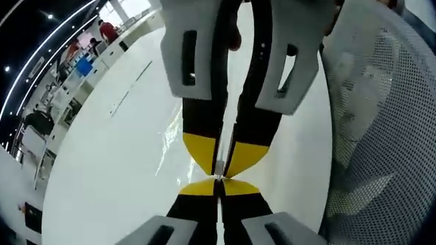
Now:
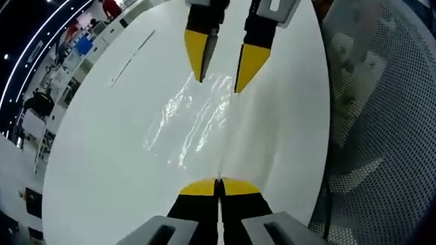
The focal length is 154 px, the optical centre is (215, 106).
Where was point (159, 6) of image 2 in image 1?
[158, 31]
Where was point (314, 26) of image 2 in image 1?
hidden
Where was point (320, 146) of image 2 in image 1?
[322, 184]
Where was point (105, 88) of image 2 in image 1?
[105, 117]
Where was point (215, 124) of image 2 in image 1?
hidden
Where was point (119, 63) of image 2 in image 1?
[119, 91]
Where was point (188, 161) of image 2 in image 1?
hidden
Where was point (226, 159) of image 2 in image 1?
hidden
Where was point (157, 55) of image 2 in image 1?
[156, 87]
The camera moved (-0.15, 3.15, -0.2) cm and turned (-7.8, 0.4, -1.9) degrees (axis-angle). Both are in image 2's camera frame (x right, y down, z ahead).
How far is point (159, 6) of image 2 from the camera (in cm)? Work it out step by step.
Same point in image 1: (158, 31)
Lens distortion: too large to triangulate
Depth ~ 89.9 cm
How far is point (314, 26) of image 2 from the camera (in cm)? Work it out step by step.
Same point in image 1: hidden, so can't triangulate
Depth ~ 26.2 cm
